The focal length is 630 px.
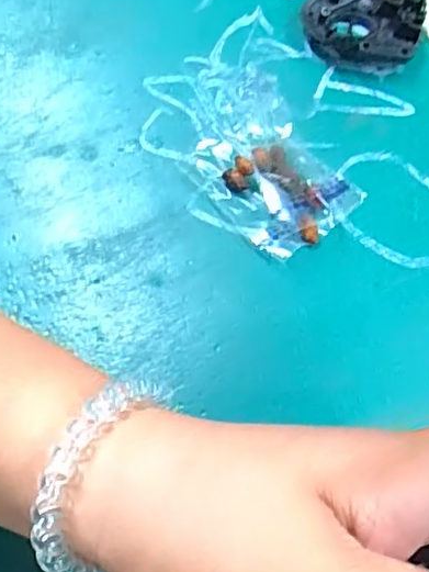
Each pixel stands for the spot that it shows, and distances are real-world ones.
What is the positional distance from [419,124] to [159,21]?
5.81 inches

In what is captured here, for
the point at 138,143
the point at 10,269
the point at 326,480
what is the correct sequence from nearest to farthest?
the point at 326,480
the point at 10,269
the point at 138,143

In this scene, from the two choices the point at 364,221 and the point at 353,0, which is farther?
the point at 353,0

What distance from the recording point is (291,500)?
5.33 inches

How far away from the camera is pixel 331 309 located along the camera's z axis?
0.27m

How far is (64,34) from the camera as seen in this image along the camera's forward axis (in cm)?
34.6

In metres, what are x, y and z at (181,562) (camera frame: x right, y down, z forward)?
(-0.007, 0.059, 0.131)

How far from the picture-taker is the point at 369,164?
0.31 m

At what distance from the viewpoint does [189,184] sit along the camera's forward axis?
0.30 metres

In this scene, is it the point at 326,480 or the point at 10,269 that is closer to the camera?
the point at 326,480

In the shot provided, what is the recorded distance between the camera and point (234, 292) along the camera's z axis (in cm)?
27.6

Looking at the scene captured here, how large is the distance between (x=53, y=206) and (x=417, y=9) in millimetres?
211

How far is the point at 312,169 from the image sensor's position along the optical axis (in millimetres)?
298

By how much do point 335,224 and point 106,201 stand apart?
0.11m

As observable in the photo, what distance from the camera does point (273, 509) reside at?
134 mm

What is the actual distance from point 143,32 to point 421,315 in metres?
0.21

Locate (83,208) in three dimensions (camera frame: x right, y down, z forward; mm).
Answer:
(-62, -37, 298)

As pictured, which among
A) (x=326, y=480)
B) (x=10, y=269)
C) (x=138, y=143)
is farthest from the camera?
(x=138, y=143)

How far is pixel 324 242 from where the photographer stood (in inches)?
11.23

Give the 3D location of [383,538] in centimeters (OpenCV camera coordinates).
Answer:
(3.8, 5.6, 13.9)

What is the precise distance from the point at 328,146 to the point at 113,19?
14.2 centimetres

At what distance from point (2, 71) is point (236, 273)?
0.17 m
